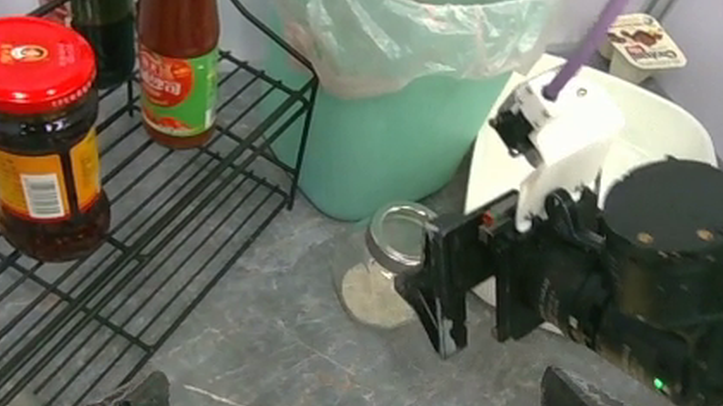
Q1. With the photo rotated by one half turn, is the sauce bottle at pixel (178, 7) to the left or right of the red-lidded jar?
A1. left

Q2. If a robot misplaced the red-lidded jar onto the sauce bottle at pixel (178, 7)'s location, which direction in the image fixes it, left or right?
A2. left

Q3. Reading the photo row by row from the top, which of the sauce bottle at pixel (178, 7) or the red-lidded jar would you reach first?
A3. the sauce bottle

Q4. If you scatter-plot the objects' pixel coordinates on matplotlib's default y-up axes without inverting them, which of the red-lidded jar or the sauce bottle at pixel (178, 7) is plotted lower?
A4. the sauce bottle

